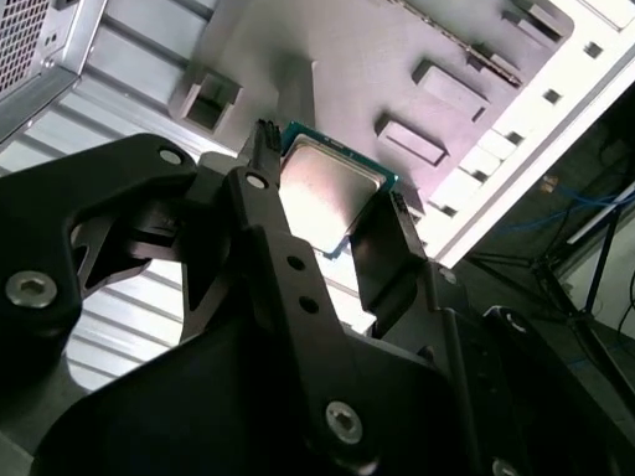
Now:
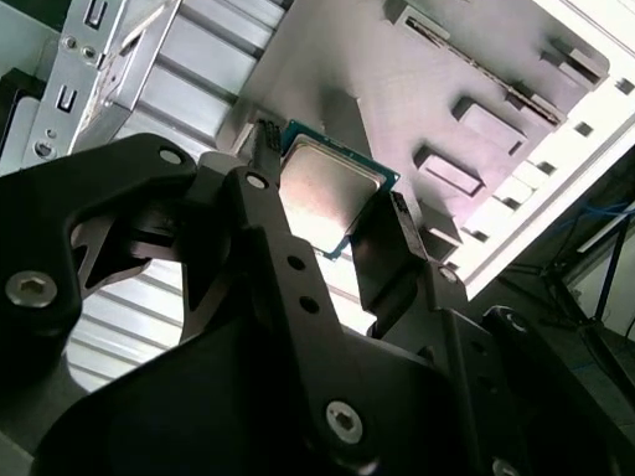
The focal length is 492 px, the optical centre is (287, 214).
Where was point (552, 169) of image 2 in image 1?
[520, 139]
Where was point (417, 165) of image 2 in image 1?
[377, 133]
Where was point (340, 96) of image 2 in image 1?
[295, 59]
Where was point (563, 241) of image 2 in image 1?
[554, 233]
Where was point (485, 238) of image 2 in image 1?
[453, 213]
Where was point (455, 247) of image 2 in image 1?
[418, 218]
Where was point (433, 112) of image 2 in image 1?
[392, 76]
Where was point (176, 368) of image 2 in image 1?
on the gripper
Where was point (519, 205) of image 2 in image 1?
[486, 177]
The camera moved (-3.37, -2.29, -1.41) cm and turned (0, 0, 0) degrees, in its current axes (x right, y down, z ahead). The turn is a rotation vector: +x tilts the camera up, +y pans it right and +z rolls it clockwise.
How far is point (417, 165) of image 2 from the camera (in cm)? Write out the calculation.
Same point in image 1: (377, 133)
Lens distortion: small
Without the rotation = (377, 133) rotated by (0, 0, 0) degrees = (377, 133)
Shift in x = 377 - 417 = -40 px
Pixels from centre = 377 - 287 = 90 px
Depth = (focal length × move right - pixels from centre × move ahead) / shift = (492 × (-3.37) - 90 × (-1.41)) / (-40) = (-1658.04 - (-126.9)) / (-40) = -1531.14 / (-40) = 38.3 cm
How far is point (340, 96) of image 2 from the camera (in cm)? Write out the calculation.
Same point in image 1: (295, 59)
Lens distortion: small
Without the rotation = (295, 59) rotated by (0, 0, 0) degrees = (295, 59)
Shift in x = 295 - 340 = -45 px
Pixels from centre = 295 - 287 = 8 px
Depth = (focal length × move right - pixels from centre × move ahead) / shift = (492 × (-3.37) - 8 × (-1.41)) / (-45) = (-1658.04 - (-11.28)) / (-45) = -1646.76 / (-45) = 36.6 cm
